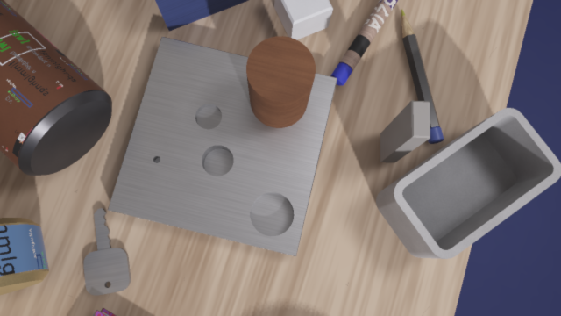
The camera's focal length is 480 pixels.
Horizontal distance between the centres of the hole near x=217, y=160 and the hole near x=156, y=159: 1.5 inches
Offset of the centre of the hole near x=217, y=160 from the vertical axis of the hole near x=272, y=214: 1.9 inches
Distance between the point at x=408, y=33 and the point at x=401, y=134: 3.7 inches
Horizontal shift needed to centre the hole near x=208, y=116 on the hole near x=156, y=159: 1.7 inches
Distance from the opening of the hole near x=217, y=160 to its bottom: 0.4 inches
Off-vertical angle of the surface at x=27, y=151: 33°
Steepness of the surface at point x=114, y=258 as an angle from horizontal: 0°
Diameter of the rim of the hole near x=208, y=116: 0.7 inches
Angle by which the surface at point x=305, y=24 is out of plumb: 1°
